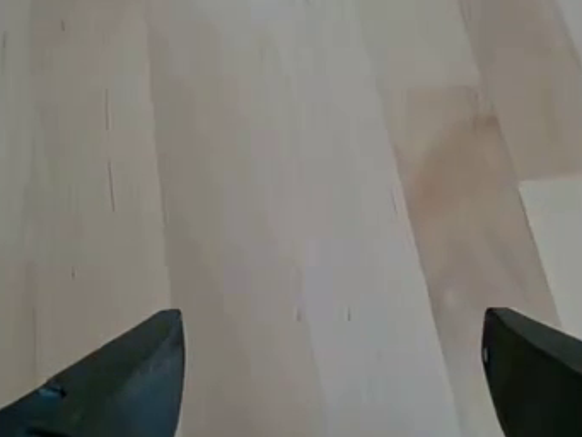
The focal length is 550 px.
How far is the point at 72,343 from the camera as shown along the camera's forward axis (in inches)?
7.33

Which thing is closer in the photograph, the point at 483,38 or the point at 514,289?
the point at 514,289

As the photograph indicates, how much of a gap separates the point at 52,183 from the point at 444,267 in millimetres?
152

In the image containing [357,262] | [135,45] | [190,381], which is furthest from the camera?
[135,45]

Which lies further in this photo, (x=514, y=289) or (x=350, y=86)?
(x=350, y=86)

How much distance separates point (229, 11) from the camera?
0.246 metres

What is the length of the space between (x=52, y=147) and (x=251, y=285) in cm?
9.5

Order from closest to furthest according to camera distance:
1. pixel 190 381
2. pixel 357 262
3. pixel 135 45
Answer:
pixel 190 381 < pixel 357 262 < pixel 135 45

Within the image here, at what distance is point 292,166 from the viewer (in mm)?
221

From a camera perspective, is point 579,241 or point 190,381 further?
point 579,241

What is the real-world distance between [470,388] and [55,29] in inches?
8.59

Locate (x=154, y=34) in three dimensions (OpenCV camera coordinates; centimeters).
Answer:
(-5.8, -7.8, 23.7)

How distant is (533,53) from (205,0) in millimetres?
149

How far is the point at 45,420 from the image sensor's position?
6.1 centimetres

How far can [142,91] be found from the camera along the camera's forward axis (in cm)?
22.6

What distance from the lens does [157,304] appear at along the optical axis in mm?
195

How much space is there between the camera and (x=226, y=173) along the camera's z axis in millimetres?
216

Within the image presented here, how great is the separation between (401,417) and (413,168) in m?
0.097

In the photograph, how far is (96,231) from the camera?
20.2cm

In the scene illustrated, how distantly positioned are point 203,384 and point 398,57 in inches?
6.31

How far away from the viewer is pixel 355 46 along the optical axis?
9.67 inches

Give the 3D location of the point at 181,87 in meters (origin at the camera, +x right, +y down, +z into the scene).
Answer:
(-0.045, -0.053, 0.229)

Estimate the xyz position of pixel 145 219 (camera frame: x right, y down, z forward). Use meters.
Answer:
(-0.054, 0.000, 0.206)
